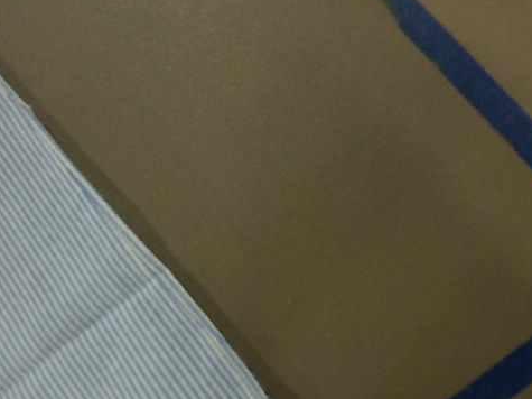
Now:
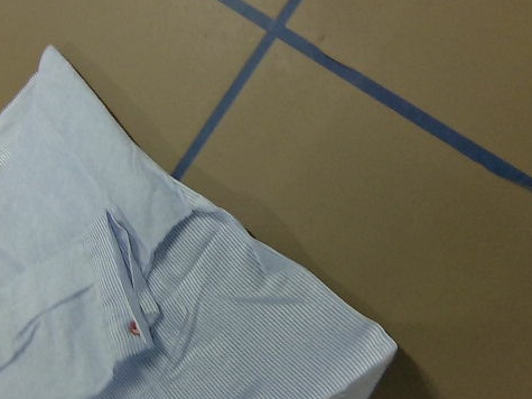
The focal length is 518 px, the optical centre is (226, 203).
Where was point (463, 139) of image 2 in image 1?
out of view
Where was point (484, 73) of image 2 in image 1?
out of view
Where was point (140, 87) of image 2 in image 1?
out of view
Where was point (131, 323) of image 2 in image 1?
out of view
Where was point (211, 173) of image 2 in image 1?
out of view
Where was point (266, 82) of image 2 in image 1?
out of view
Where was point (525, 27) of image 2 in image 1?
out of view
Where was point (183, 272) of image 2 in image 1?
out of view
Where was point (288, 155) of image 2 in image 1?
out of view
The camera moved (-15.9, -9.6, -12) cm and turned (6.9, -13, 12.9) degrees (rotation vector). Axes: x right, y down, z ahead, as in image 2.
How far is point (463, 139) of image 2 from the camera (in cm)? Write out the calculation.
Same point in image 1: out of view, so can't triangulate
Depth by eye ≈ 33.3 cm
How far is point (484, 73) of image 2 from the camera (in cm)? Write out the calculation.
Same point in image 1: out of view, so can't triangulate
Depth by eye ≈ 33.3 cm
